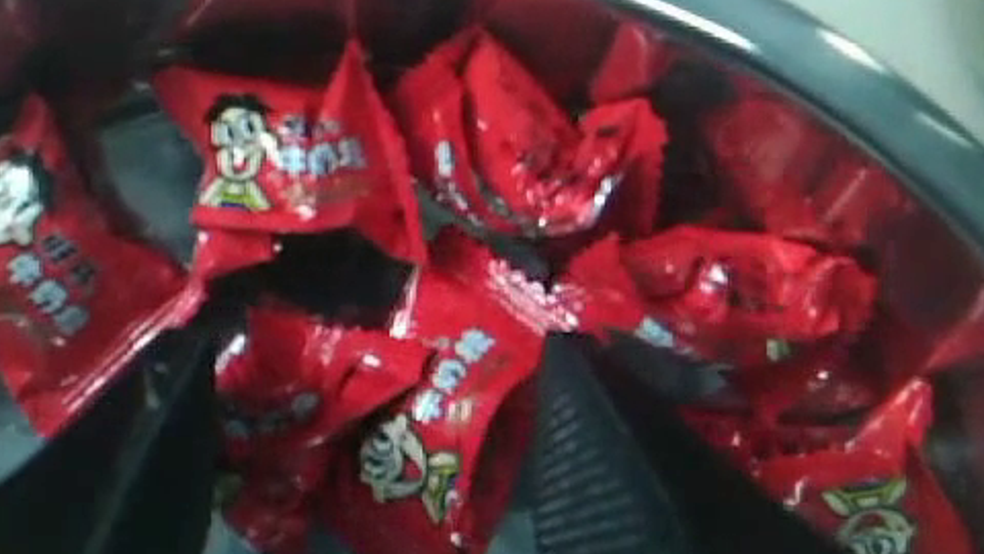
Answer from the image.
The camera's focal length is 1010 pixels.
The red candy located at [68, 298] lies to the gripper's left.
